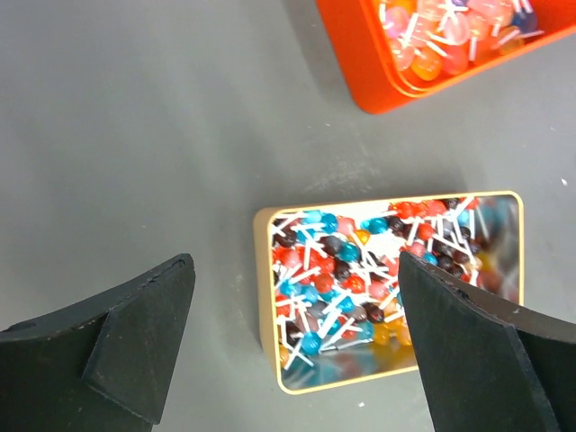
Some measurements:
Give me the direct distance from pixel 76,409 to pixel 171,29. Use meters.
Around 0.228 m

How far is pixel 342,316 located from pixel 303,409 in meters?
Around 0.083 m

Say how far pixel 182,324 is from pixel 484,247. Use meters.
Around 0.254 m

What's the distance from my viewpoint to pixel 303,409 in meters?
Around 0.272 m

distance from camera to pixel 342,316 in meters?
Around 0.258 m

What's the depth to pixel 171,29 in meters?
Around 0.228 m

